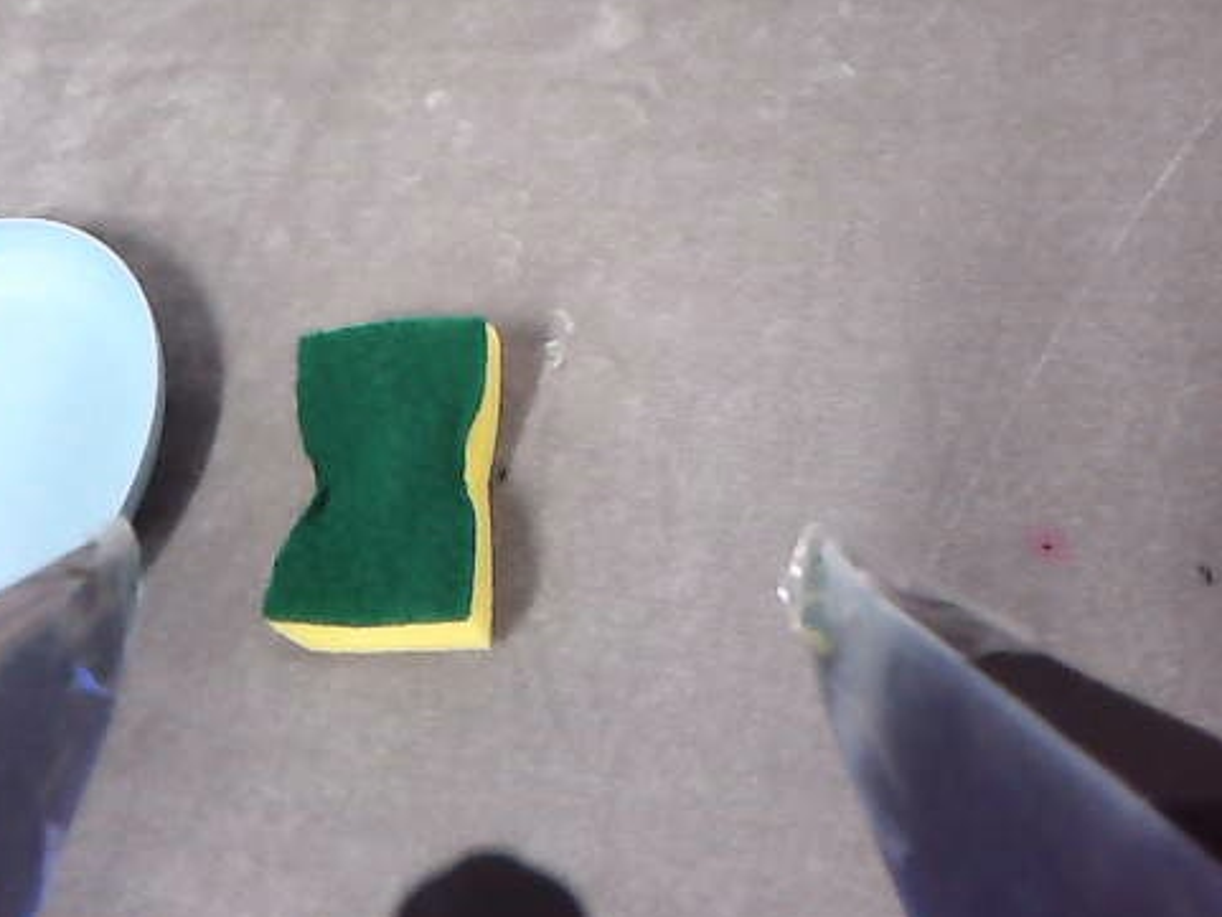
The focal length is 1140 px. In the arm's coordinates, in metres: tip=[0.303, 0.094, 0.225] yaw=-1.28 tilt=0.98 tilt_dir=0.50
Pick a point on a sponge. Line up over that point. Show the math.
Sponge: at (382, 570)
Going straight down, the gripper lands at: (699, 862)
Gap right in the picture ≈ -0.081 m
Gap up in the picture ≈ 0.076 m
Picture right, in the arm's axes = (cos(yaw), sin(yaw)) = (cos(-1.28), sin(-1.28)) = (0.287, -0.958)
Picture up, in the arm's axes = (-sin(yaw), cos(yaw)) = (0.958, 0.287)
Move = gap right × picture right + gap up × picture up = -0.081 × (0.287, -0.958) + 0.076 × (0.958, 0.287) = (0.050, 0.099) m
New position = tip + move = (0.303, 0.094) + (0.050, 0.099) = (0.353, 0.193) m
Distance to move = √(0.050² + 0.099²) = 0.111 m
Lined up to begin with (within 0.02 m)? 0.111 ≥ 0.02, so no
